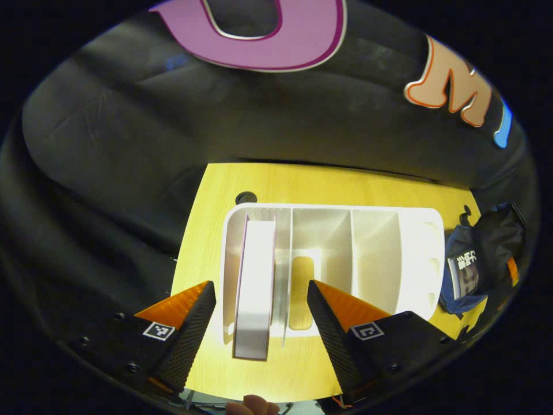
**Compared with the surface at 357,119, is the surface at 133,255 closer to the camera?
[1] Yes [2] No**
[2] No

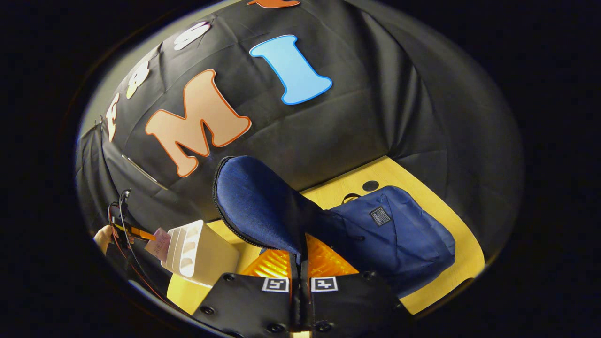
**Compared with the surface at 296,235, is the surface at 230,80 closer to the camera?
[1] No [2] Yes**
[1] No

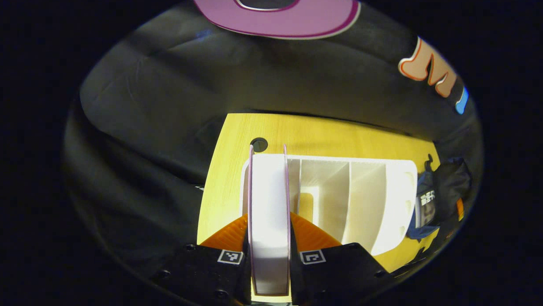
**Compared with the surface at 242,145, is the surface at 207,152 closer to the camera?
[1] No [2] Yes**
[1] No

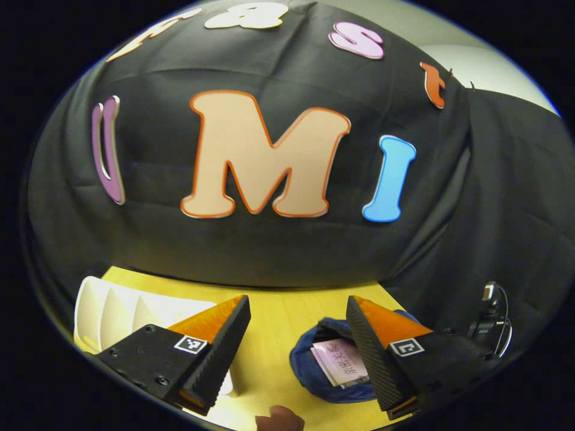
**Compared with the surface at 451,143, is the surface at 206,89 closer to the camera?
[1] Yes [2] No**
[1] Yes

